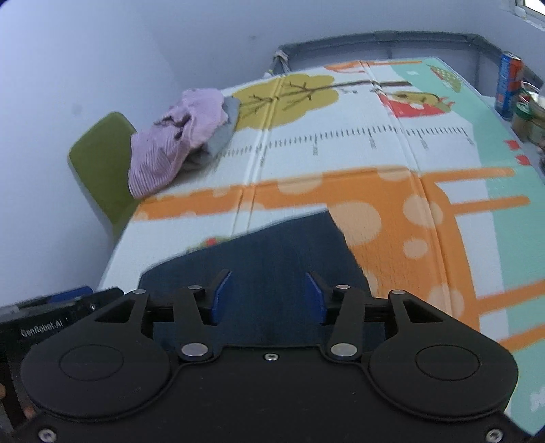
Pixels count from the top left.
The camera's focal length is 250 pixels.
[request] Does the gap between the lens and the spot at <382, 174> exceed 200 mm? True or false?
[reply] True.
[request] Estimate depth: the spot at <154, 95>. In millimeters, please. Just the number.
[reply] 1456
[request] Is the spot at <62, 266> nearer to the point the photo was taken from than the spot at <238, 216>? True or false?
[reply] False.
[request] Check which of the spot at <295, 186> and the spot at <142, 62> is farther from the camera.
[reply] spot at <142, 62>
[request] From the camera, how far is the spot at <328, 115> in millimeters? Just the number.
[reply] 513
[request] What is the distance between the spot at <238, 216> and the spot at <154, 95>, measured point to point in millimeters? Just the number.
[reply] 1545
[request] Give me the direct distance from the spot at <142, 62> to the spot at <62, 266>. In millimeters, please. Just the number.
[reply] 1372
